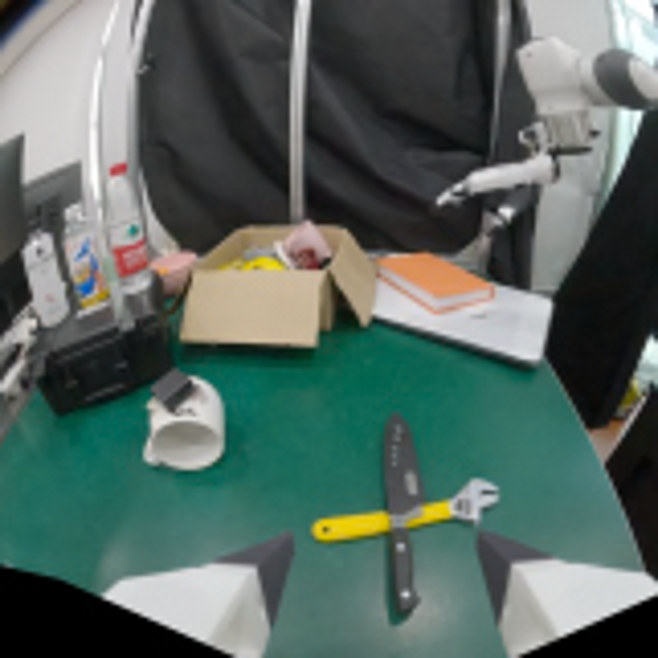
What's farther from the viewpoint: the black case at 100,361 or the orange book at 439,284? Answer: the orange book
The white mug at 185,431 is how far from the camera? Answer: around 0.379 m
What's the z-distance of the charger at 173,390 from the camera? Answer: around 0.348 m
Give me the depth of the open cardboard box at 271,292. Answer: around 0.561 m
